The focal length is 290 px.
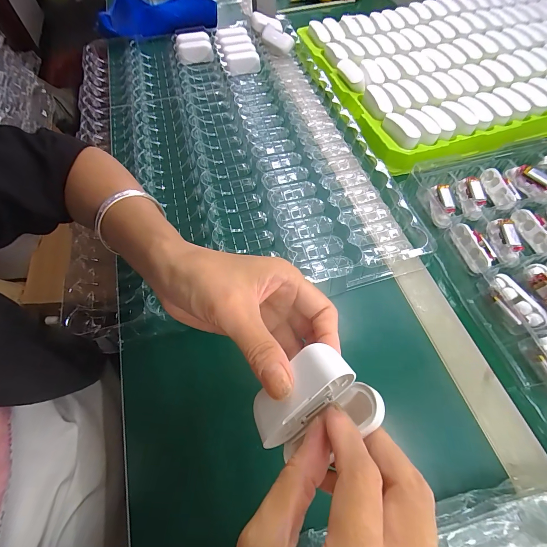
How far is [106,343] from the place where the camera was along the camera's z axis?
28.6 cm

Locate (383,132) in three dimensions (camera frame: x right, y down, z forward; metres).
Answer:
(0.157, -0.200, 0.415)

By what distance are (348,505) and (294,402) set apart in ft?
0.173

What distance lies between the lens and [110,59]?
54.6 centimetres

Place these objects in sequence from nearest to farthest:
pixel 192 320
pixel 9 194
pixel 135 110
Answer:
1. pixel 192 320
2. pixel 9 194
3. pixel 135 110

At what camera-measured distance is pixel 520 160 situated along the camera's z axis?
15.75 inches

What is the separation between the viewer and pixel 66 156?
0.893 ft

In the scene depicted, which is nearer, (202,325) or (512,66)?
(202,325)

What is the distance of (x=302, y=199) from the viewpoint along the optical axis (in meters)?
0.380

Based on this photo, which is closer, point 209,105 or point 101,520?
point 101,520

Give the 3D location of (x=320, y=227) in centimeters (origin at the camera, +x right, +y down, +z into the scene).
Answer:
(5.8, -5.6, 36.0)

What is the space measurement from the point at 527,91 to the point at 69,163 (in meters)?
0.617

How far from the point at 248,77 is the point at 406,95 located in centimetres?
26.8

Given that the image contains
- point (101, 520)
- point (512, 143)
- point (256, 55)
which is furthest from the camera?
point (256, 55)

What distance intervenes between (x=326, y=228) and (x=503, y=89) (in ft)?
1.212

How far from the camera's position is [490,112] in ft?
1.353

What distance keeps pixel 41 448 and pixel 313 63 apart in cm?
64.2

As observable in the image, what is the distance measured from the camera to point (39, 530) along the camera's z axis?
24.2 centimetres

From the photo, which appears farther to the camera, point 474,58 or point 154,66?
point 154,66

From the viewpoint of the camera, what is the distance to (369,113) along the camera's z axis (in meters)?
0.438

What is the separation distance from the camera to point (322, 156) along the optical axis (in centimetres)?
41.7

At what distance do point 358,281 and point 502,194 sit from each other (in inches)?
8.79

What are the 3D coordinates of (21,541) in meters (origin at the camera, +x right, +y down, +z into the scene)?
(-0.201, 0.214, 0.232)
